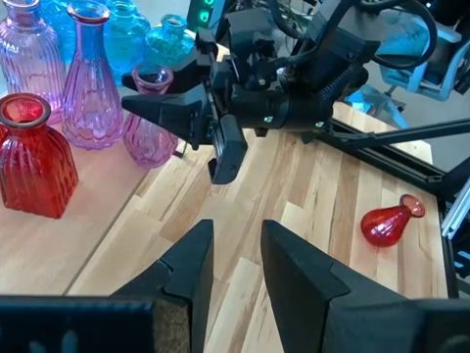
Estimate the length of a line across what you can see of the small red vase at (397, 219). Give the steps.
True size ≈ 10.4 cm
Opposite edges: (365, 236), (423, 207)
Size in the image = √((423 - 365)² + (236 - 207)²) = 65 px
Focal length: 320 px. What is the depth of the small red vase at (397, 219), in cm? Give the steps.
Depth = focal length × true size / size in the image = 320 × 10.4 / 65 = 51.2 cm
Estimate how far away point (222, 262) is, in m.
0.48
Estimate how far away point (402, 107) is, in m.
2.54
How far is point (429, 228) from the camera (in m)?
0.63
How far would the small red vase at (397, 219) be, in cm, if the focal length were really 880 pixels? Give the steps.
Depth = focal length × true size / size in the image = 880 × 10.4 / 65 = 140.8 cm
